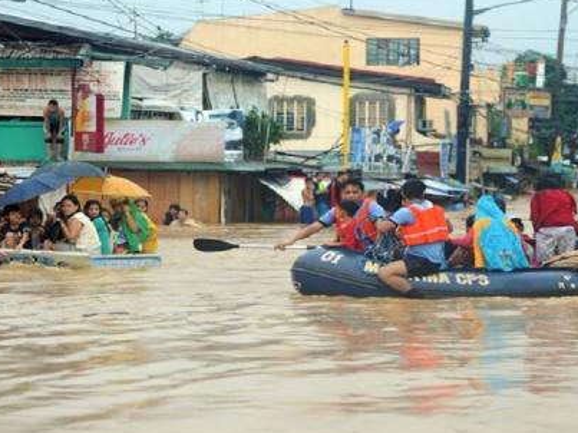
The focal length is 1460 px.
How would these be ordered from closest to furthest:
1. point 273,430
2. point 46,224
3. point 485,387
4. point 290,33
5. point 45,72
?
point 273,430
point 485,387
point 46,224
point 45,72
point 290,33

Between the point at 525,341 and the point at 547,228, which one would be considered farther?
the point at 547,228

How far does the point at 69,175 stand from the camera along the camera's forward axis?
21.9m

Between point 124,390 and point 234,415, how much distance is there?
122 centimetres

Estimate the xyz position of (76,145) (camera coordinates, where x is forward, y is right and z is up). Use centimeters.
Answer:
(3267, -474, 159)

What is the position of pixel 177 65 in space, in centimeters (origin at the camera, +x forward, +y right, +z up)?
(3682, -282, 381)

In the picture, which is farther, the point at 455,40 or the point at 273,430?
the point at 455,40

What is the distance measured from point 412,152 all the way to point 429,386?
36129 millimetres

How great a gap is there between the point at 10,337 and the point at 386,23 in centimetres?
4993

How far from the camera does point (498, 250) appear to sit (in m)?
16.1

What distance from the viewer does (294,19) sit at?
193 ft

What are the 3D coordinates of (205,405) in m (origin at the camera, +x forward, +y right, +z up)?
(9.42, -0.54, -1.22)

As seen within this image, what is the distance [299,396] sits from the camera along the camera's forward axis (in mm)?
9749

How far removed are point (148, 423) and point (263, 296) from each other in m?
8.70

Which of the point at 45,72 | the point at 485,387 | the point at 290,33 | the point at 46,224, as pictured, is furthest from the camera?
the point at 290,33

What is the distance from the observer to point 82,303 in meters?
16.3

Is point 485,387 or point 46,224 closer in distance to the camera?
point 485,387

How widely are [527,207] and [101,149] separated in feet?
66.3

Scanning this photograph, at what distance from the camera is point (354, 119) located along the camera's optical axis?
2057 inches

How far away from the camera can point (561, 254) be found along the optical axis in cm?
1676

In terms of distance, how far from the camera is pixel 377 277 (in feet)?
52.3

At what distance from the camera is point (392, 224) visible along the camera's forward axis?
50.9ft

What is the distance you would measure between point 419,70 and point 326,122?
1298 cm
